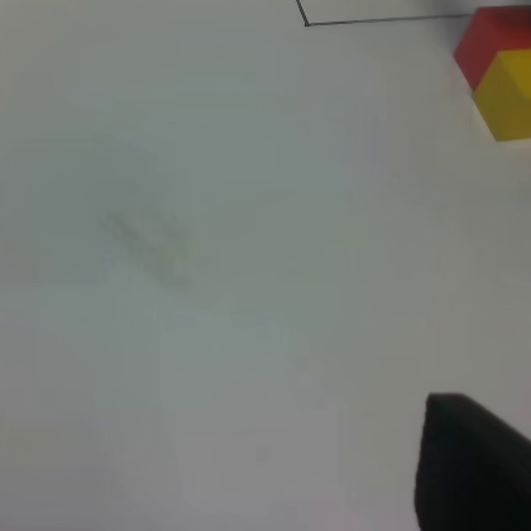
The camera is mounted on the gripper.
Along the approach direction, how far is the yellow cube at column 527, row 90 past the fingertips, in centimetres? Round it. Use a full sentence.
In the pointing direction, the distance still to close between the jaws and the yellow cube at column 527, row 90 is 31 centimetres.
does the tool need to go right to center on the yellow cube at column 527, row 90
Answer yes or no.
Yes
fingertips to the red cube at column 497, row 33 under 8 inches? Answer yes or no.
No
